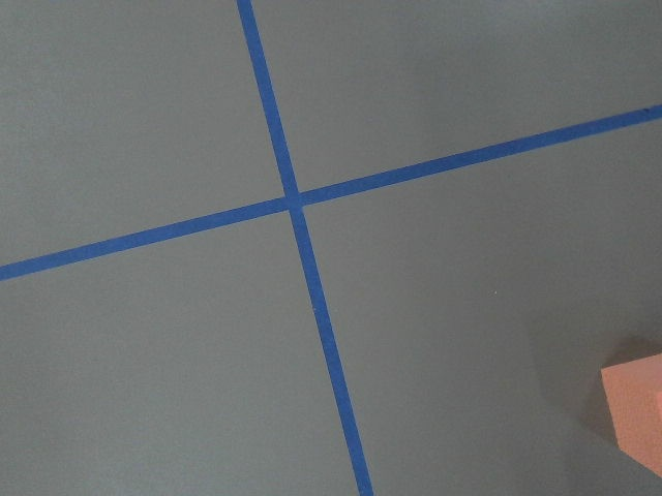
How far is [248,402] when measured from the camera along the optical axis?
349 mm

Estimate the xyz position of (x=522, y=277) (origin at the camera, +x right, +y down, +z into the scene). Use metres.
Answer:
(0.140, 0.020, 0.352)

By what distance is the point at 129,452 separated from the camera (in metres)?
0.348

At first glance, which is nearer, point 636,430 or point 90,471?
point 636,430

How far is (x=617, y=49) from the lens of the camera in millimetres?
353

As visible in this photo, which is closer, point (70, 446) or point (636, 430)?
point (636, 430)

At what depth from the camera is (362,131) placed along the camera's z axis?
0.351 metres

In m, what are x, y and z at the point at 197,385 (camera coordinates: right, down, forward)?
(-0.097, 0.099, 0.349)

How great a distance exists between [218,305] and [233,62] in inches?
6.98

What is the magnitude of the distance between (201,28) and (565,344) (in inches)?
13.88

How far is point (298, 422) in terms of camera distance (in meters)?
0.350

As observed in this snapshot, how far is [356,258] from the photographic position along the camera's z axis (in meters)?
0.350

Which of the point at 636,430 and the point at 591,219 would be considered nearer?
the point at 636,430

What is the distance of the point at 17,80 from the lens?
347 millimetres

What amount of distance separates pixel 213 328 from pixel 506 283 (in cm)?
21.6

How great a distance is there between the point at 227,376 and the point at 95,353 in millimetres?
97

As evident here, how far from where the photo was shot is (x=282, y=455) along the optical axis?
13.76 inches

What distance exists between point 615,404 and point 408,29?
306 mm

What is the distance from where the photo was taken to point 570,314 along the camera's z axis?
0.352 meters

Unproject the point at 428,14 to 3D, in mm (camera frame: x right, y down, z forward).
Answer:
(72, -173, 351)

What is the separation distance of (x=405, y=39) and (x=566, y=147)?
5.58 inches
